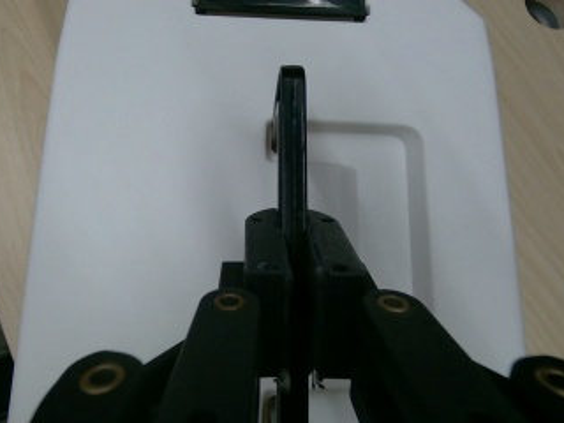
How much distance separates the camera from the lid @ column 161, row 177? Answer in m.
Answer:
0.126
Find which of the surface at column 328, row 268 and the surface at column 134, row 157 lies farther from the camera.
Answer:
surface at column 134, row 157
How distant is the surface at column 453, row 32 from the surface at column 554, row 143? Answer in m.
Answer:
0.232
